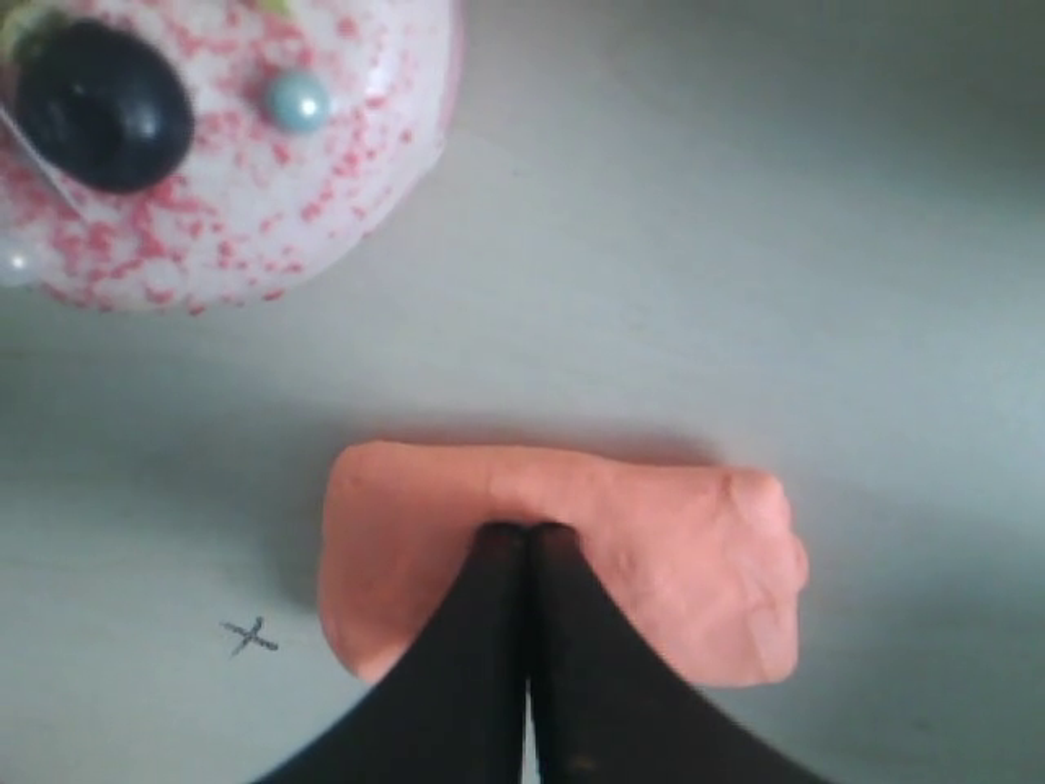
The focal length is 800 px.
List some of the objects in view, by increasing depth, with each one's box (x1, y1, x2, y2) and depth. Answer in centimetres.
- black oval object: [15, 20, 194, 194], 7.0 cm
- light blue bead: [266, 70, 331, 134], 7.6 cm
- pink cloth: [318, 443, 808, 686], 12.0 cm

